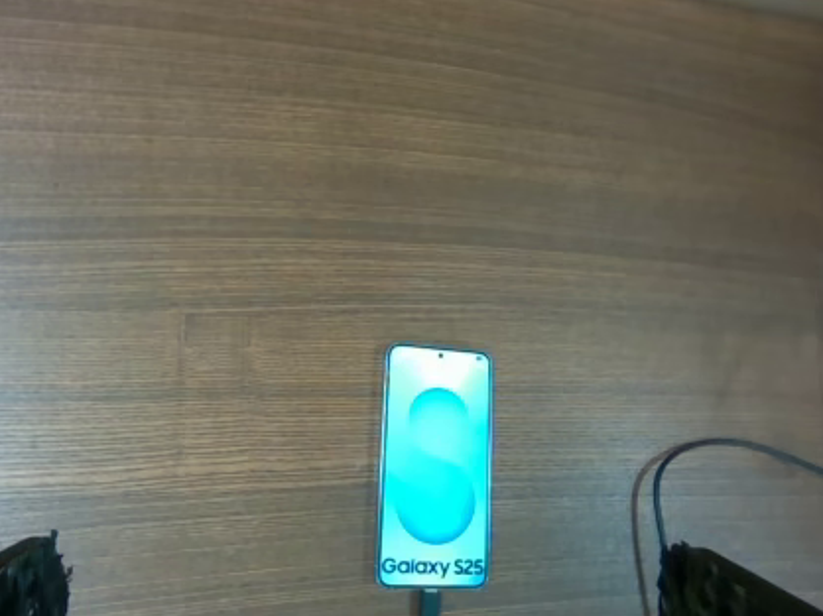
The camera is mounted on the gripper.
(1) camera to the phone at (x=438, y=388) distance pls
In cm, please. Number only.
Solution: 40.3
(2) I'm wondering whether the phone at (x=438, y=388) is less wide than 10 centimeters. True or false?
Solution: True.
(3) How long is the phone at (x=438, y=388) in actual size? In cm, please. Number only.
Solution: 14.5
